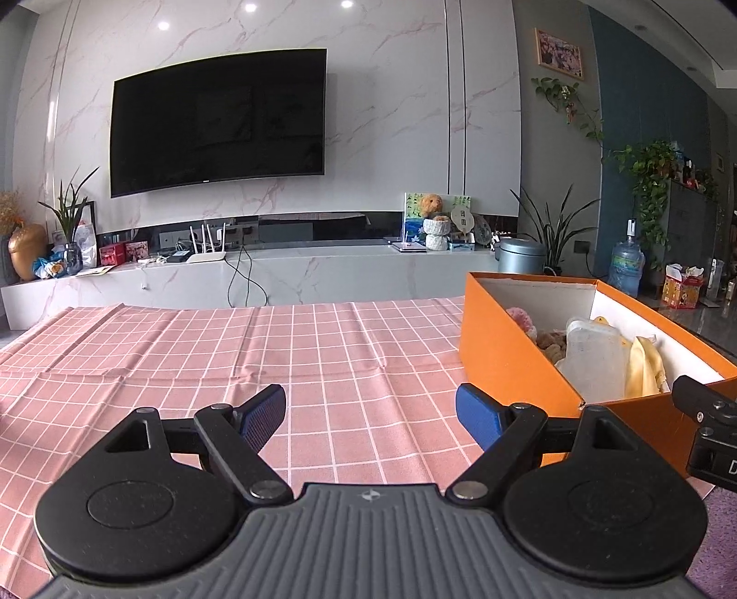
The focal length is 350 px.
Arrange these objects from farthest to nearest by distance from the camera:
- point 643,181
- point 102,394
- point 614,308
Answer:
point 643,181
point 614,308
point 102,394

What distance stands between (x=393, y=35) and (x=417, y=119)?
1.765 feet

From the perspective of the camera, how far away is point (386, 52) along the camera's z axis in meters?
1.506

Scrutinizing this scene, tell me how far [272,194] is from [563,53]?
2.168 metres

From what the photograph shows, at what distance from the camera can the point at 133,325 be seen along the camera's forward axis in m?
0.541

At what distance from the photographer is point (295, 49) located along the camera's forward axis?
1.428 metres

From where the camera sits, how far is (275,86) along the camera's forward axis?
140.0cm

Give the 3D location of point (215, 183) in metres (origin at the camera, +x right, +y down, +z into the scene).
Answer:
(-0.825, -0.654, 1.607)

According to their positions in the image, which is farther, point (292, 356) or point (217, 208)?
point (217, 208)

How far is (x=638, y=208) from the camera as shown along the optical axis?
1.993 m

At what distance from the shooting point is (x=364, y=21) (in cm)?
141.9

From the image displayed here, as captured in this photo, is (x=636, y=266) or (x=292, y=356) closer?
(x=292, y=356)

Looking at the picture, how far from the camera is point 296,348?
487mm

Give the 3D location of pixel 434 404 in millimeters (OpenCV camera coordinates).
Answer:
(68, 106, 359)

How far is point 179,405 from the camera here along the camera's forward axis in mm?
339

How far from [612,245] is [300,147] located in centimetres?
227.1

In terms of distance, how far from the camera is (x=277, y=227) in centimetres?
175.3

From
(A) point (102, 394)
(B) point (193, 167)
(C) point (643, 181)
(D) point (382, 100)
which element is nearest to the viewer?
(A) point (102, 394)

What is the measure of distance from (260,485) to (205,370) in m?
0.411

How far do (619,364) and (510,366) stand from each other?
12.1 centimetres

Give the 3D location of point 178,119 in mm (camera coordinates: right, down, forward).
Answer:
(-983, -956, 1360)

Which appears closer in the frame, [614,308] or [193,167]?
[614,308]

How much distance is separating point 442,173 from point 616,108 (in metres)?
1.602
